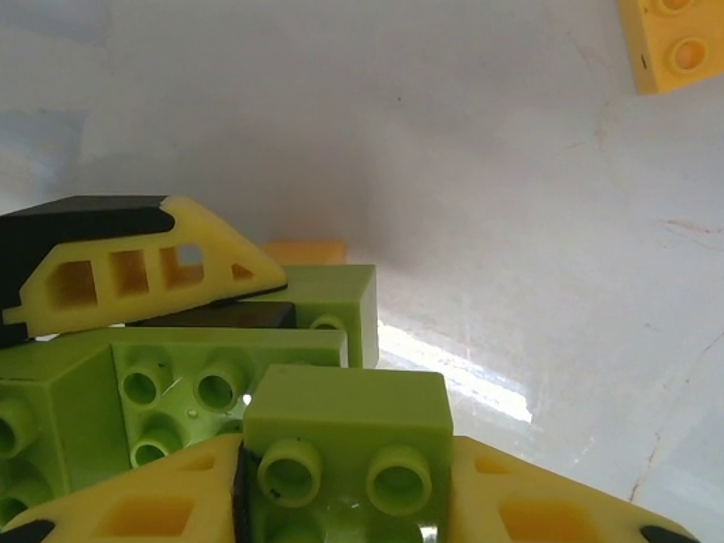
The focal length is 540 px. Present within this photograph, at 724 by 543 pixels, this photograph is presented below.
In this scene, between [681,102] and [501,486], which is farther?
[681,102]

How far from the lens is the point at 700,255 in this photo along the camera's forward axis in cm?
18.4

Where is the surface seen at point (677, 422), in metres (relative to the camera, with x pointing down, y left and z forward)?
(0.056, -0.117, 0.203)

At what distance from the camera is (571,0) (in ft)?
0.55

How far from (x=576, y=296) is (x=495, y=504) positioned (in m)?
0.14

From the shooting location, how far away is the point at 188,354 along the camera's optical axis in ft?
0.34

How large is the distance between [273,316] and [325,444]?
4.4cm

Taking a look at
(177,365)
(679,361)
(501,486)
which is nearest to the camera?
(501,486)

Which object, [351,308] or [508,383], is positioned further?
[508,383]

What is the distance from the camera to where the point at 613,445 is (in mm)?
210

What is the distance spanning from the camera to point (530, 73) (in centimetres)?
17.7

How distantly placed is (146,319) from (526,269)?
0.13 meters

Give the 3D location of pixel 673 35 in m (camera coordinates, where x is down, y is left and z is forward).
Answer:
(-0.065, -0.086, 0.151)

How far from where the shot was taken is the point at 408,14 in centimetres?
17.8

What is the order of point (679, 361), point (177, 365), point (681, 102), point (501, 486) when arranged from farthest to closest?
point (679, 361) > point (681, 102) > point (177, 365) > point (501, 486)

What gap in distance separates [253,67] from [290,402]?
0.15 m

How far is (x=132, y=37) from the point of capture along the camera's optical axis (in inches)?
7.68

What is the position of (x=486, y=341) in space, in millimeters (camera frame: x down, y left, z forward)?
(27, -47, 206)

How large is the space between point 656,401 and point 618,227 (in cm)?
6.9

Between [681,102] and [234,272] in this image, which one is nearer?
[234,272]

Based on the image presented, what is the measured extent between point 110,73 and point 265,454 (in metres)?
0.18

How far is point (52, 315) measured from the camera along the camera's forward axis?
0.356 feet

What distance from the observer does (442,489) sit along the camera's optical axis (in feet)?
0.26
